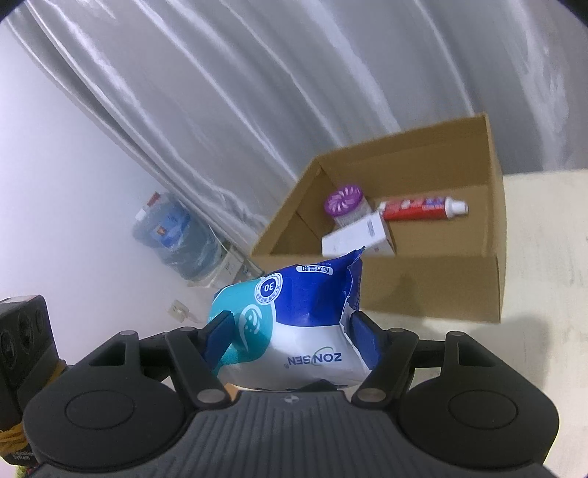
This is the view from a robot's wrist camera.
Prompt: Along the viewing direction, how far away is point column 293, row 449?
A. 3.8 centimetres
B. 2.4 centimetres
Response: A.

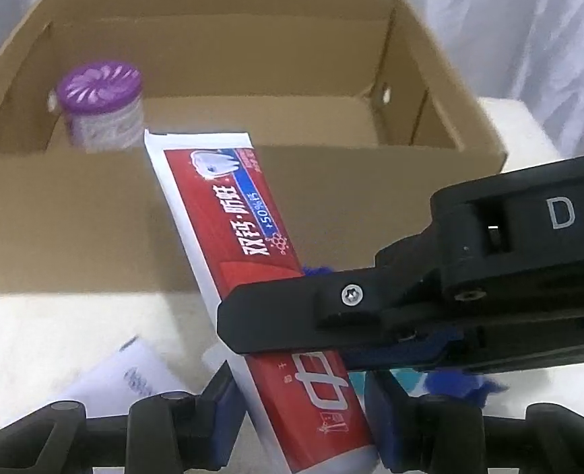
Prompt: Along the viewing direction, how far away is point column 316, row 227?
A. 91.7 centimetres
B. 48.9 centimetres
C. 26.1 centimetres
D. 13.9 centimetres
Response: C.

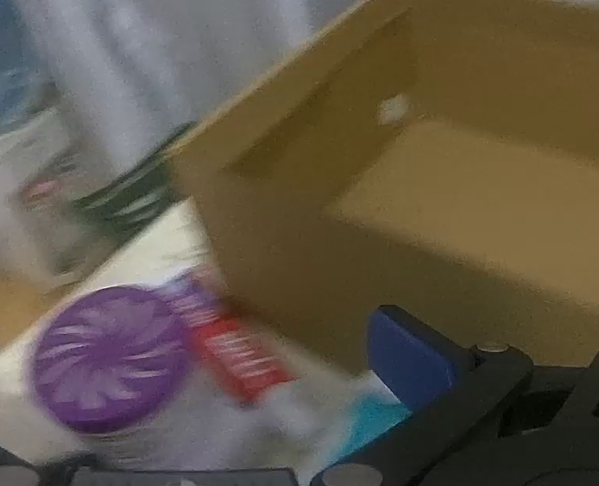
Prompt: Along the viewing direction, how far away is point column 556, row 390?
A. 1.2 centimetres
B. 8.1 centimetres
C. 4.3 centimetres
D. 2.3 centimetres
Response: B.

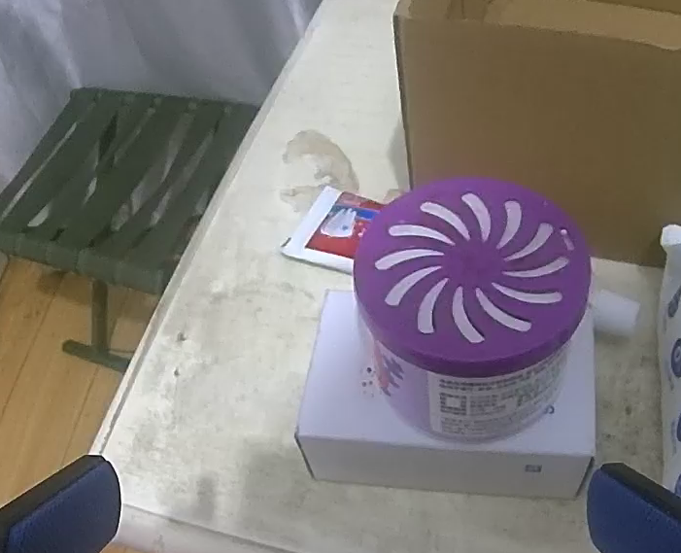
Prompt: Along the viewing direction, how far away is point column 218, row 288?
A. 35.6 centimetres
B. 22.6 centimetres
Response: A.

